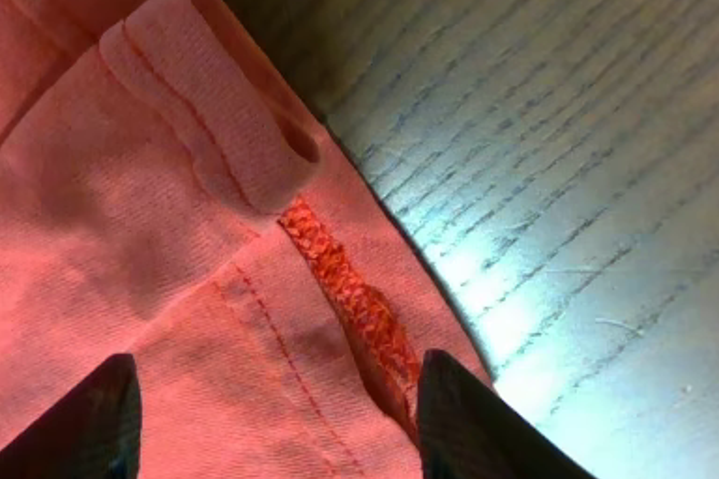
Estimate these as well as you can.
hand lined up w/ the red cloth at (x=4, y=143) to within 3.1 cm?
no
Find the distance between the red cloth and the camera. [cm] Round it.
around 11 cm
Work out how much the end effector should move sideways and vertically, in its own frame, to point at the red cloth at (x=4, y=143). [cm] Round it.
left: 5 cm / up: 3 cm
